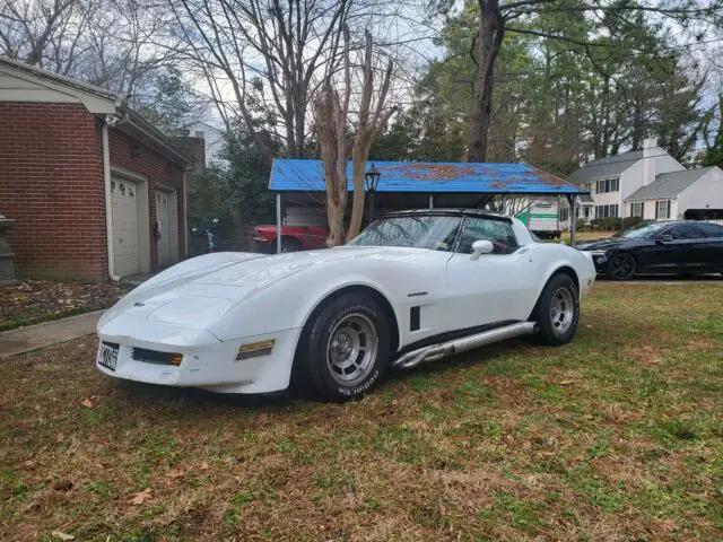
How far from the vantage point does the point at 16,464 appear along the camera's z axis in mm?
2623

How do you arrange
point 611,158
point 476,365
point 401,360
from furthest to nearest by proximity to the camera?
point 611,158
point 476,365
point 401,360

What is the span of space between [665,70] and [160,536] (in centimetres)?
1751

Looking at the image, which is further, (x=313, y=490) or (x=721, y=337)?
(x=721, y=337)

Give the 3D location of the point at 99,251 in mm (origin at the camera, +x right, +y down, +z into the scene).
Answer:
(-4552, -344, 9102)

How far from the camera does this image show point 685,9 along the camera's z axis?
1378cm

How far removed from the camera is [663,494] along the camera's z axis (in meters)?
2.31

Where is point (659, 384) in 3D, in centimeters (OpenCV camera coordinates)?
(221, 84, 388)

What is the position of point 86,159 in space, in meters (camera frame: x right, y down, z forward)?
(-4.69, -1.90, 8.91)

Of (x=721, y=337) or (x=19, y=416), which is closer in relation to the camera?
(x=19, y=416)

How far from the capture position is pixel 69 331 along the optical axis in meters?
5.89

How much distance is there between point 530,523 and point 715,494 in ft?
3.01

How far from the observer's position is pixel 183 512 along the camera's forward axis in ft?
7.12

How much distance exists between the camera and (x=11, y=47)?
21.4 meters

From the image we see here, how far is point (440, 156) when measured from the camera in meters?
22.4

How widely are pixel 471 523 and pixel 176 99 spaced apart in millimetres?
24271

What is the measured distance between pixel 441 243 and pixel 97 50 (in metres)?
23.1

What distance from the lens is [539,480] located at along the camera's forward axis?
242 cm

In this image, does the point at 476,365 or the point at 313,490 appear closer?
the point at 313,490

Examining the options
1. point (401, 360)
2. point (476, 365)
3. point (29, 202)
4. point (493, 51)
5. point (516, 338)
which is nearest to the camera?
point (401, 360)

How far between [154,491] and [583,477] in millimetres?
1978

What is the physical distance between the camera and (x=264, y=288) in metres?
3.13

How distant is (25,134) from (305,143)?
12.0m
